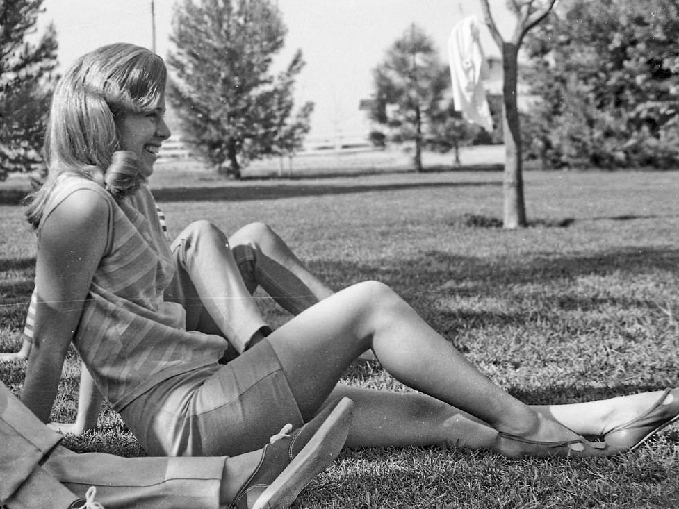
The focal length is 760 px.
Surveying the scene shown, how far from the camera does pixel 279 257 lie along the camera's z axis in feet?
6.35

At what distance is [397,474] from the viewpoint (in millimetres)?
1611

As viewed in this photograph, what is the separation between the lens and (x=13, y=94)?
208 cm

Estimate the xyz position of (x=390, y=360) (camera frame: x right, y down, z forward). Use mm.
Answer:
(99, 204, 1463)

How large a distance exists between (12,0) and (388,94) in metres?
5.48

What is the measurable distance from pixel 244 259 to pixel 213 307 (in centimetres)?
22

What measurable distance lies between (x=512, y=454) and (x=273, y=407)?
1.84ft

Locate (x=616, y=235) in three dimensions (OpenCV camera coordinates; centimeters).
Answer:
(211, -15, 579)

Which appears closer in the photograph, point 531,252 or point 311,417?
point 311,417

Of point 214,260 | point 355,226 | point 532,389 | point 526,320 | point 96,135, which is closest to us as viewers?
point 96,135

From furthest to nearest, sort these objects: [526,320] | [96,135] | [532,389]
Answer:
[526,320] → [532,389] → [96,135]

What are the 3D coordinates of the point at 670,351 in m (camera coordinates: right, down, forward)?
(1.12, 0.33, 2.56)

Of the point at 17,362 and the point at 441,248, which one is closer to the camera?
the point at 17,362

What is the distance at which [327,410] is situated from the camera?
1374mm

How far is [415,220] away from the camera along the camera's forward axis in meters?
6.17

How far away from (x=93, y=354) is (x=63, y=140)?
405 mm

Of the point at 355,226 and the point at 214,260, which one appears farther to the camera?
the point at 355,226

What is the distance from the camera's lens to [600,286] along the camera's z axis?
3.65 metres

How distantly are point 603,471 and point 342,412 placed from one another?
63 cm

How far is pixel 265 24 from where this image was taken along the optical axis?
248 cm

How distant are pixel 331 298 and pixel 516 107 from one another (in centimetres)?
494

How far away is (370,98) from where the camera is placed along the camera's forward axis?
3225mm

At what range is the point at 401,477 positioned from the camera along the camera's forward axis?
63.0 inches
